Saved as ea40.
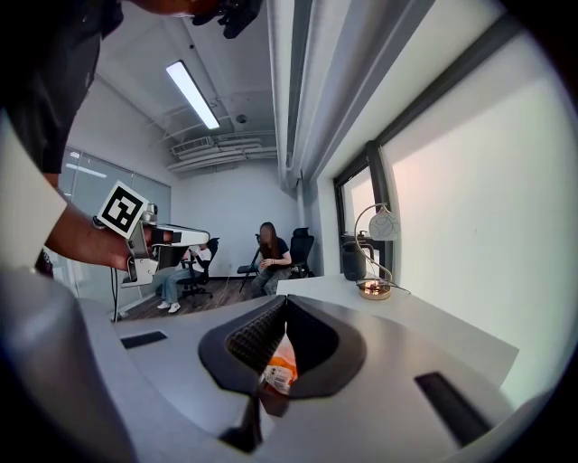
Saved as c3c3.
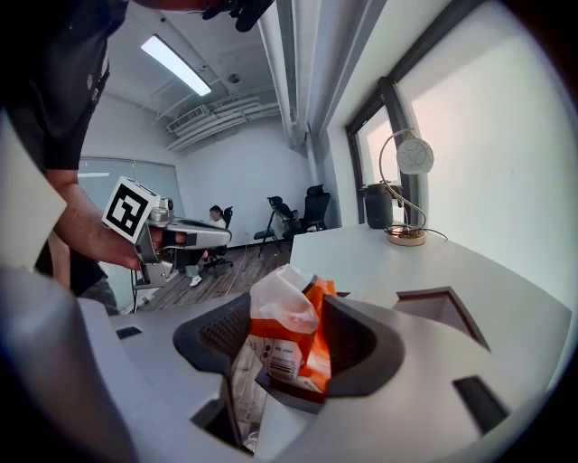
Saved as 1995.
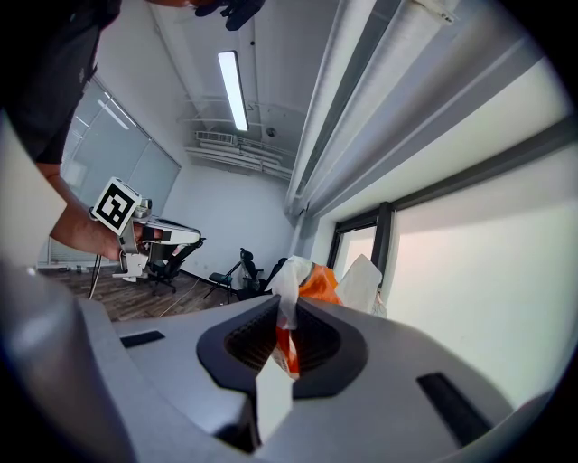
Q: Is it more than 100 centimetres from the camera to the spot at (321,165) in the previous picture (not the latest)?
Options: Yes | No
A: Yes
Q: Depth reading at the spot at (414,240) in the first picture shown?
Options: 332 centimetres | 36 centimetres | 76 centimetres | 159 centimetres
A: 76 centimetres
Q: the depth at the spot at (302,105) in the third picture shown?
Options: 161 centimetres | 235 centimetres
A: 161 centimetres
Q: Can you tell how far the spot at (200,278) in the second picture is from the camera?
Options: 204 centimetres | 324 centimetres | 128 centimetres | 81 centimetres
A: 204 centimetres
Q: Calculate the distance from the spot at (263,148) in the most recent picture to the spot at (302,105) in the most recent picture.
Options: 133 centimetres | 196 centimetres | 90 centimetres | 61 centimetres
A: 133 centimetres
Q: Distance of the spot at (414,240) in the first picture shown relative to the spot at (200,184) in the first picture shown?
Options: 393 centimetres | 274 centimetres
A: 393 centimetres
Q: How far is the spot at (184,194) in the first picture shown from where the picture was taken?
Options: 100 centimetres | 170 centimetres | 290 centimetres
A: 290 centimetres
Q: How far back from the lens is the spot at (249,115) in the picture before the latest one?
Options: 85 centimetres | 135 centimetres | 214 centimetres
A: 214 centimetres
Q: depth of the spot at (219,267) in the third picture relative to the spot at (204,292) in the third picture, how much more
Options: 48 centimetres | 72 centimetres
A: 48 centimetres
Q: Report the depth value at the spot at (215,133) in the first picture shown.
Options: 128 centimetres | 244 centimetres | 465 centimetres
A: 244 centimetres
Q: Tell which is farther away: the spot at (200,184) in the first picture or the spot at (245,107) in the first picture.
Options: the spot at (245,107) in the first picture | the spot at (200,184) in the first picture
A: the spot at (200,184) in the first picture
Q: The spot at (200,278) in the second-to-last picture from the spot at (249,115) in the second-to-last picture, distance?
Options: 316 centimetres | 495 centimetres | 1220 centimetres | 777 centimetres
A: 316 centimetres
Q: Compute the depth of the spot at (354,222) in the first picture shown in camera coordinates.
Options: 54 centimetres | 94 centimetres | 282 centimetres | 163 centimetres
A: 163 centimetres
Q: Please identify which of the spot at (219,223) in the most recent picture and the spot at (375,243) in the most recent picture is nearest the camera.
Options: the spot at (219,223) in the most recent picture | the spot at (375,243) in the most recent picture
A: the spot at (375,243) in the most recent picture
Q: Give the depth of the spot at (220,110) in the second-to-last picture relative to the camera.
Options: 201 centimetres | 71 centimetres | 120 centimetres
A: 201 centimetres
